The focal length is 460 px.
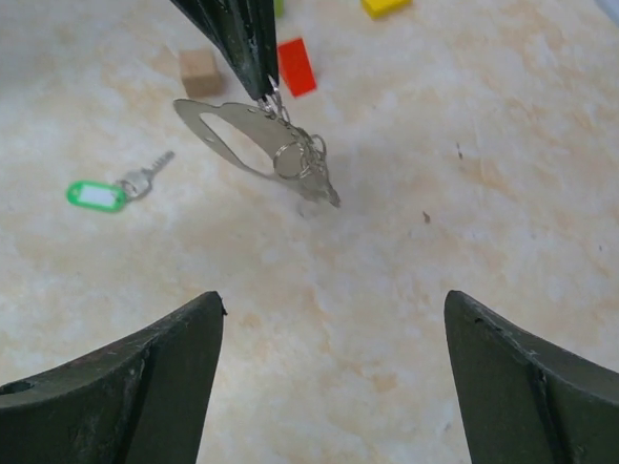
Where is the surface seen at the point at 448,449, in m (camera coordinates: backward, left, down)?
(-0.324, -0.103, 0.161)

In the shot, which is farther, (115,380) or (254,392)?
(254,392)

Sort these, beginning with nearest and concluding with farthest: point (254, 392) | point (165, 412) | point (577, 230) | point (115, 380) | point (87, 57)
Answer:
point (115, 380)
point (165, 412)
point (254, 392)
point (577, 230)
point (87, 57)

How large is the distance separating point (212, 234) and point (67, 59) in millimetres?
226

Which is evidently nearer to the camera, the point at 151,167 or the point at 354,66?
the point at 151,167

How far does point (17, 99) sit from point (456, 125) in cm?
40.0

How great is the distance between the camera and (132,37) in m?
0.453

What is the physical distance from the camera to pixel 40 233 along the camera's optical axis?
379mm

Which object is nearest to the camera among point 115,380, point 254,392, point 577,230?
point 115,380

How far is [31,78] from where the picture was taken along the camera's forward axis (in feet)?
1.421

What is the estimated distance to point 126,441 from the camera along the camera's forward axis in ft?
0.273

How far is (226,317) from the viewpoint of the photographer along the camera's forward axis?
0.357m

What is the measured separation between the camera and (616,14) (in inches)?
19.48

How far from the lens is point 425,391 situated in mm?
339

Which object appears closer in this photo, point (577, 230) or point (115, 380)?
point (115, 380)

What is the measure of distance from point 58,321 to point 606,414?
377mm

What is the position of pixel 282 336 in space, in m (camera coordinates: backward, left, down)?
(-0.353, 0.021, 0.081)

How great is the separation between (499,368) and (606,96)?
472 mm

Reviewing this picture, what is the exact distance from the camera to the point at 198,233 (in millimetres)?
382

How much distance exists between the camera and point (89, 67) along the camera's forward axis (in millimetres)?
439

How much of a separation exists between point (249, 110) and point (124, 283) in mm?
216

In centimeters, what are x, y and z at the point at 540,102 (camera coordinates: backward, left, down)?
(-44.1, -23.3, -13.1)

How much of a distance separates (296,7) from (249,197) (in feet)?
0.722
